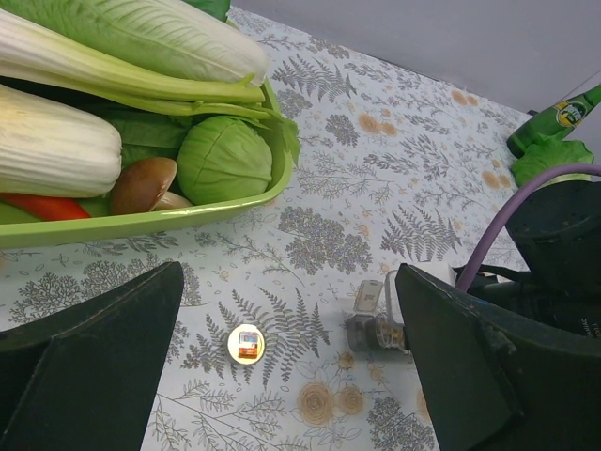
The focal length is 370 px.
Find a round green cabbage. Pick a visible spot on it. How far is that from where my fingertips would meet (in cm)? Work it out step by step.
Where the fingertips would meet: pixel (289, 273), depth ≈ 14.9 cm
Round green cabbage: pixel (223, 159), depth ≈ 33.8 cm
Ahead = object depth - fingertip depth = 33.8 - 14.9 = 18.9 cm
Right of the fingertips ≈ -6.2 cm
Down from the fingertips ≈ -8.2 cm
Distance = √(ahead² + right² + down²) = √(18.9² + (-6.2)² + (-8.2)²) = 21.5 cm
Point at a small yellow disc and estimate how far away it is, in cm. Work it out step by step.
Position in the image: (245, 342)
Edge pixels: (246, 324), (246, 364)
Size in the image = 364 - 324 = 40 px
True size ≈ 3.6 cm
Depth = focal length · true size / size in the image = 370 · 3.6 / 40 = 33.3 cm
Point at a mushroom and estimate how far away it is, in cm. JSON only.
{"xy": [143, 183], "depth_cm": 32.3}
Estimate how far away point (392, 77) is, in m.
0.687
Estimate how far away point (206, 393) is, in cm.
33.0
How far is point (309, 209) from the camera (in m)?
0.470
